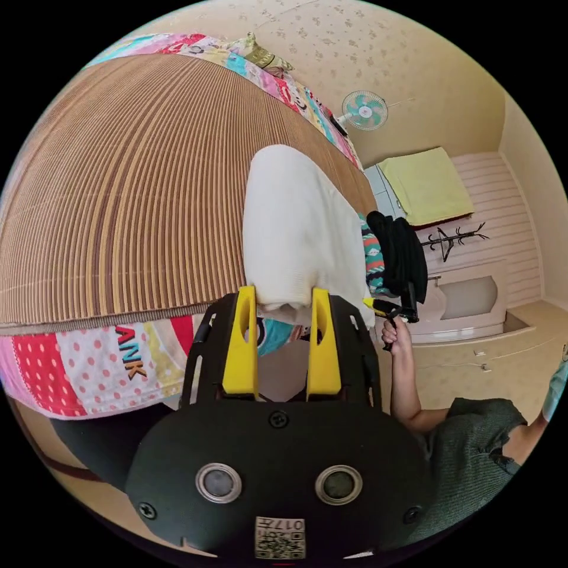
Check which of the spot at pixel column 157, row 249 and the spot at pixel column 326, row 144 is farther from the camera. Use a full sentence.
Of the two, the spot at pixel column 157, row 249 and the spot at pixel column 326, row 144, the farther is the spot at pixel column 326, row 144.
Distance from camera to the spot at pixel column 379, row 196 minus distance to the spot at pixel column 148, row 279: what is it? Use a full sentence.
Subtracting the depth of the spot at pixel column 148, row 279 from that of the spot at pixel column 379, row 196 gives 1727 mm.
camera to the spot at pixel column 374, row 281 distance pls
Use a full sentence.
The estimated depth of the spot at pixel column 374, row 281 from the camera is 644 mm.
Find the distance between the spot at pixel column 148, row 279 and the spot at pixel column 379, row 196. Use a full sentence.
The distance of the spot at pixel column 148, row 279 from the spot at pixel column 379, row 196 is about 2598 mm.
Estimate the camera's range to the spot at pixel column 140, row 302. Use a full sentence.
The spot at pixel column 140, row 302 appears at a camera distance of 157 mm.
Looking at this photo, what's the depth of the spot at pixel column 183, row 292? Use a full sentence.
The camera sees the spot at pixel column 183, row 292 at a depth of 200 mm.
